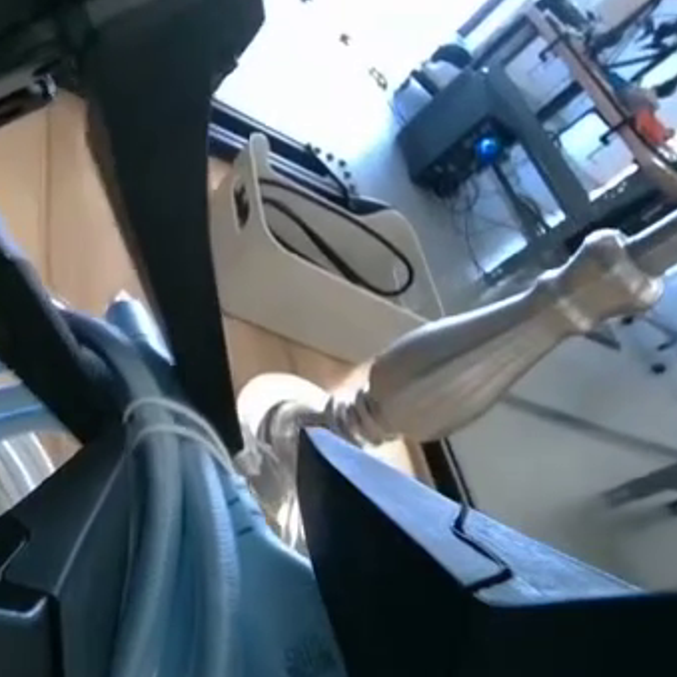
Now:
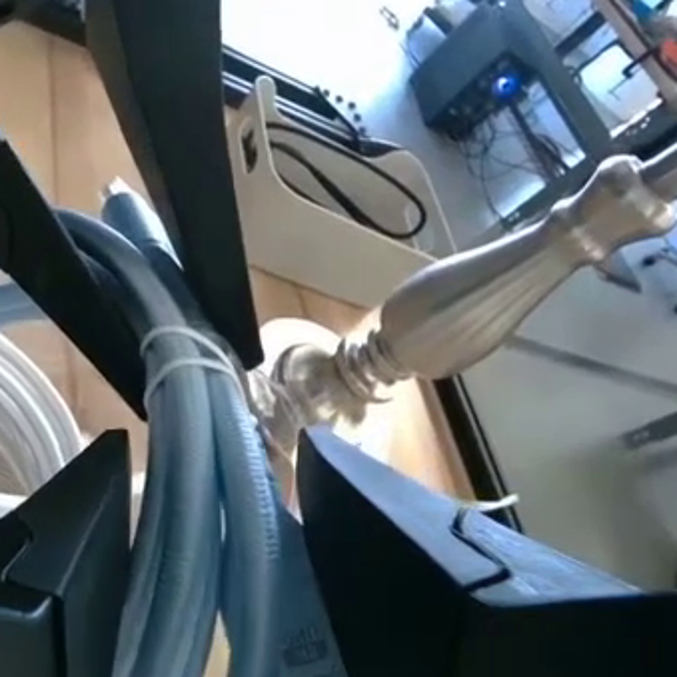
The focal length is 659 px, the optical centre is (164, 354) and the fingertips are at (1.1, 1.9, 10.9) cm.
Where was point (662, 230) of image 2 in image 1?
[646, 305]
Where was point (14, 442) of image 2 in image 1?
out of view
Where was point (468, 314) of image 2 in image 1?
[456, 379]
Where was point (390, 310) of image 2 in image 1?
[378, 371]
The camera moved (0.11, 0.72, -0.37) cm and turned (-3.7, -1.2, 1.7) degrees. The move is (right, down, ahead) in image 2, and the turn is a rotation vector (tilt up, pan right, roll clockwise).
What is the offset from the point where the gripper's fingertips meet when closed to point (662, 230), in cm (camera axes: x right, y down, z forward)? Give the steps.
In image 1: (646, 305)
Lens distortion: small
Corrected for the turn = (646, 305) rotated by (3.7, 1.2, -1.7) degrees = (669, 246)
Shift in y = 246 - 230 = 16 px
Pixels from centre = 246 - 354 = -108 px
Depth = (focal length × move down - pixels from centre × move ahead) / shift = (659 × 0.72 - (-108) × (-0.37)) / 16 = (474.48 - 39.96) / 16 = 434.52 / 16 = 27.2 cm
Right of the camera ≈ 20.9 cm
Down from the camera ≈ -5.2 cm
Offset = (right, down, depth) - fingertips = (20.9, -5.2, 27.2) - (1.1, 1.9, 10.9) = (19.8, -7.1, 16.3) cm
Would closing now pinch that exact spot? no
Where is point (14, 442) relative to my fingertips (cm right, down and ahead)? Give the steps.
In image 1: out of view, so can't triangulate
Depth ≈ 30.8 cm
Right of the camera = (x - centre x) × depth / focal length = (14 - 164) × 30.8 / 659 = -7.0 cm
Down from the camera = (y - centre y) × depth / focal length = (442 - 354) × 30.8 / 659 = 4.1 cm
Offset = (right, down, depth) - fingertips = (-7.0, 4.1, 30.8) - (1.1, 1.9, 10.9) = (-8.1, 2.2, 19.9) cm
Would closing now pinch that exact spot? no
